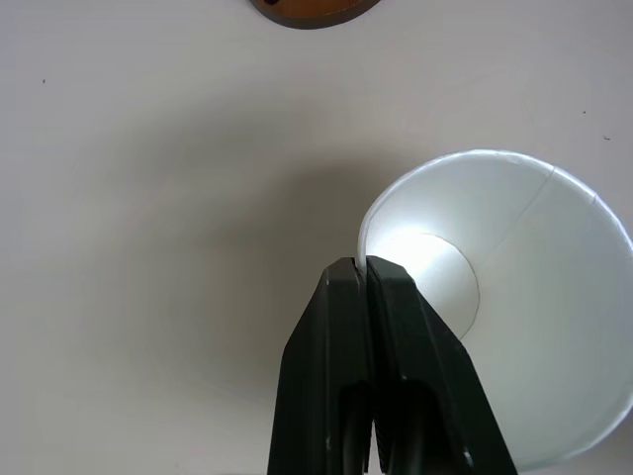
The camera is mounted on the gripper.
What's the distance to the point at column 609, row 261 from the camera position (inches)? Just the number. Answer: 3.5
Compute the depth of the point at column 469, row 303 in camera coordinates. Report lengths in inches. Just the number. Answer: 5.8
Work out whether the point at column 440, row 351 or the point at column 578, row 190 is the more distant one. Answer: point at column 578, row 190
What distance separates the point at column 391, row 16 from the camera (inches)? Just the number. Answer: 8.3
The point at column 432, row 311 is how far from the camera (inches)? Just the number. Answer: 2.8
